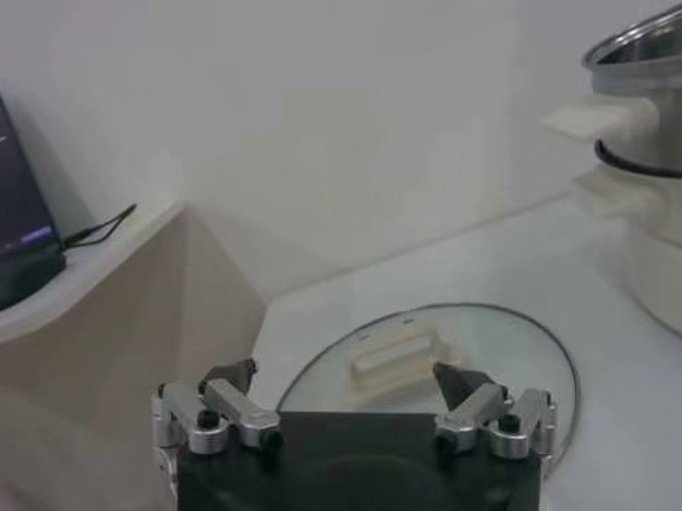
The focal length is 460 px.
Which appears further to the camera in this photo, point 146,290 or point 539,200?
point 146,290

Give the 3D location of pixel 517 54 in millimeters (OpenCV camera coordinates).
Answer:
(226, -257, 589)

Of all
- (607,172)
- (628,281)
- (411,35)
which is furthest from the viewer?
(411,35)

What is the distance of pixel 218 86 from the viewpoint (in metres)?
0.618

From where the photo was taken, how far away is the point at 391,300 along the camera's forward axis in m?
0.580

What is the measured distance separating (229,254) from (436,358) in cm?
41.6

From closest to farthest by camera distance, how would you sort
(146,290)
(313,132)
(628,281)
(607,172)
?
(607,172) < (628,281) < (313,132) < (146,290)

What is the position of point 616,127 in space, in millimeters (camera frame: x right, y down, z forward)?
(174, -81, 293)

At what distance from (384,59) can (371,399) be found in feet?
1.413

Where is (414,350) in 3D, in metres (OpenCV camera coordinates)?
(0.062, 0.081, 0.391)

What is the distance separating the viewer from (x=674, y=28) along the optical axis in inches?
15.38

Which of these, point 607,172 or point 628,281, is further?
point 628,281

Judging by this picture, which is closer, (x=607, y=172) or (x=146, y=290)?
(x=607, y=172)

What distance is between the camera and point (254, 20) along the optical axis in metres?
0.585

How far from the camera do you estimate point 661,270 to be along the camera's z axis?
346 mm

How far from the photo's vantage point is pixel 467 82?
605 millimetres

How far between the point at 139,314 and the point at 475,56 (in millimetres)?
636

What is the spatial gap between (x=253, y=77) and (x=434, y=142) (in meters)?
0.261

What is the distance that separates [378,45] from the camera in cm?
59.2

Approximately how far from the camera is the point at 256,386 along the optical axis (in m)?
0.515

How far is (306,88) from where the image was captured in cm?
61.5

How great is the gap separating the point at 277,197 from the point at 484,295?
0.326 meters

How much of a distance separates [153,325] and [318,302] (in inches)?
11.92
